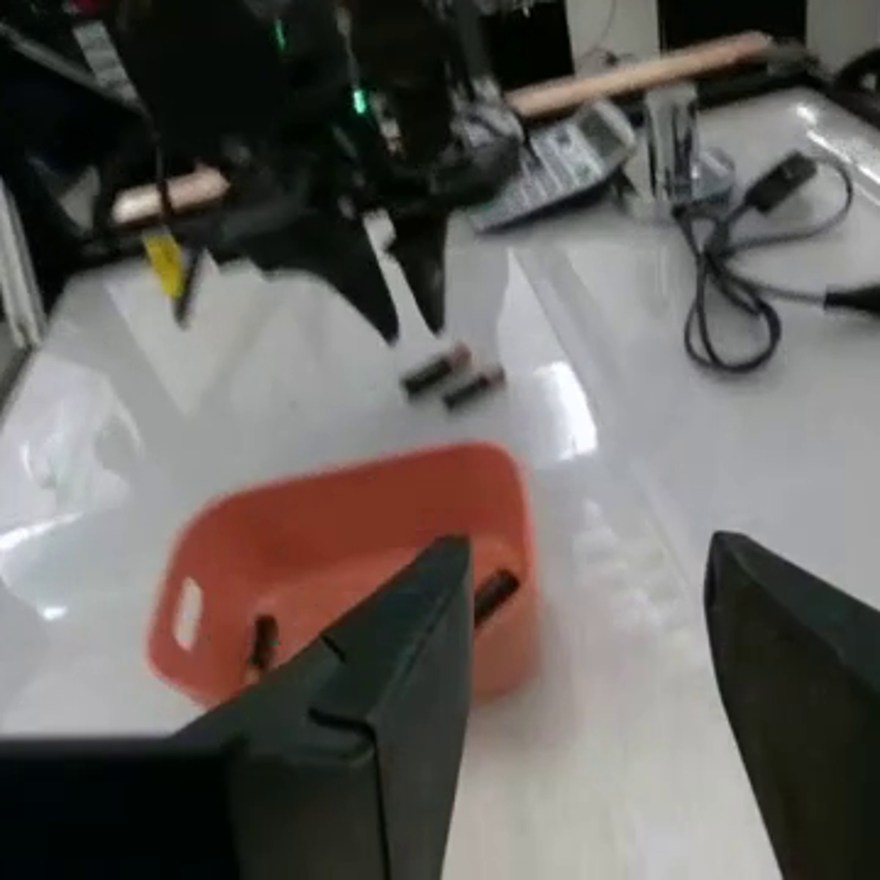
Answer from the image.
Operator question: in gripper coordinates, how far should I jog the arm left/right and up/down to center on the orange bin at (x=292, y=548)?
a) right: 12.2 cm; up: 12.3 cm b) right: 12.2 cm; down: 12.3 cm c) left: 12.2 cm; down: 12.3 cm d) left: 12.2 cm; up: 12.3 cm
c)
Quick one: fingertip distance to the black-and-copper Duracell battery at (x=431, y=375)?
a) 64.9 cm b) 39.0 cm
b)
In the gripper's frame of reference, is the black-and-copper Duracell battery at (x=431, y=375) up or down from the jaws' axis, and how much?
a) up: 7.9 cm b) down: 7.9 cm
b)
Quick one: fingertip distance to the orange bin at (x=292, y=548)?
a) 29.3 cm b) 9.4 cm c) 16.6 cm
a)
